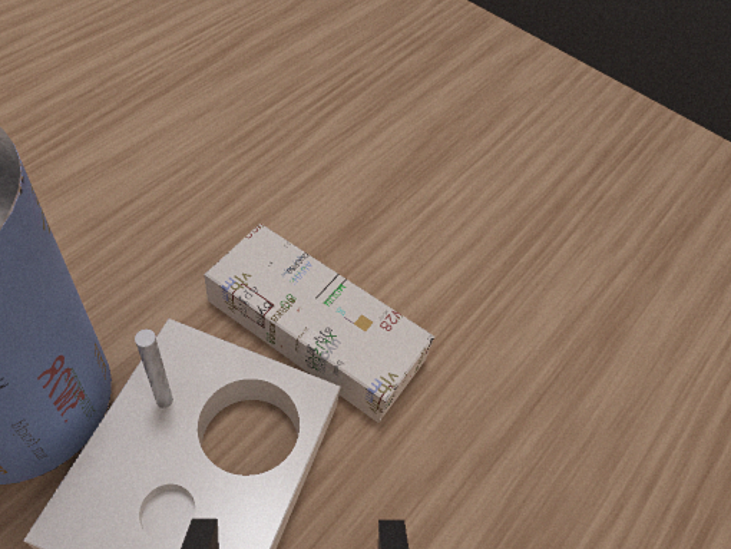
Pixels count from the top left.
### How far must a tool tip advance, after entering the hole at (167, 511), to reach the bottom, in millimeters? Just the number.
6

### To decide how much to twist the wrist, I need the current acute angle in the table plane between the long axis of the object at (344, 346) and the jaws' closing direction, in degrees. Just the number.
36

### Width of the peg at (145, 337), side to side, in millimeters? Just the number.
6

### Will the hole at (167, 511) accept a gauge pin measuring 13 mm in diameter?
Yes.

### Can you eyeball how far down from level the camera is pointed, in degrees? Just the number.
54

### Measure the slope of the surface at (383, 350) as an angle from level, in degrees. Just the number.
0

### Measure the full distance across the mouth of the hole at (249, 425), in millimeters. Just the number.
36

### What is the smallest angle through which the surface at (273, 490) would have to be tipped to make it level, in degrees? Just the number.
0

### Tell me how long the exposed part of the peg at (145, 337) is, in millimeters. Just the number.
45

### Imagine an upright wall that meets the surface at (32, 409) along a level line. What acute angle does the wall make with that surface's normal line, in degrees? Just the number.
90

